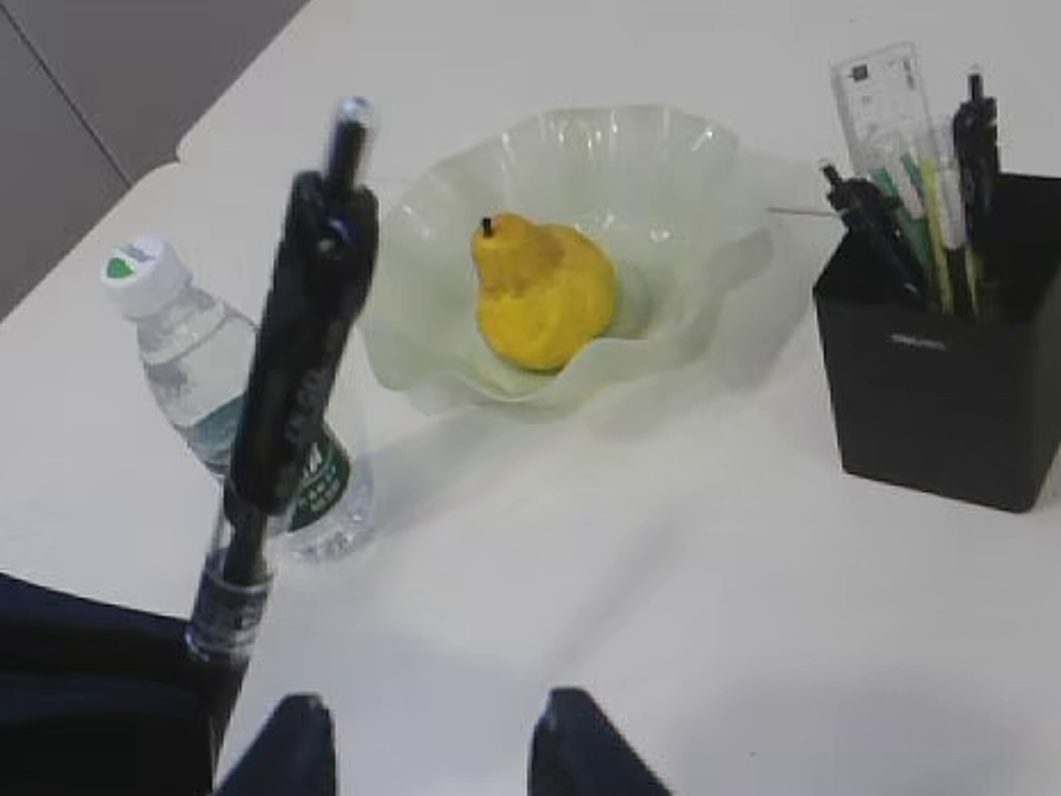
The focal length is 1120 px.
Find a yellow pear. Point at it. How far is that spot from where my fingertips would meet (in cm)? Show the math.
Where the fingertips would meet: pixel (421, 724), depth ≈ 12.1 cm
Yellow pear: pixel (548, 283), depth ≈ 54.8 cm
Forward = object depth − fingertip depth = 54.8 − 12.1 = 42.7 cm
Right of the fingertips ≈ 5.8 cm
Down from the fingertips ≈ -12.6 cm
Distance = √(forward² + right² + down²) = √(42.7² + 5.8² + (-12.6)²) = 44.9 cm
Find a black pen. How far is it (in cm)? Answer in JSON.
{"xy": [856, 201], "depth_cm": 41.7}
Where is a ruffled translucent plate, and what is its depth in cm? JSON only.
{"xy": [644, 179], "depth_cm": 62.0}
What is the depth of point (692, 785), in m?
0.417
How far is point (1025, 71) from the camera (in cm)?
59.7
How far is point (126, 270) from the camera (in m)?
0.462
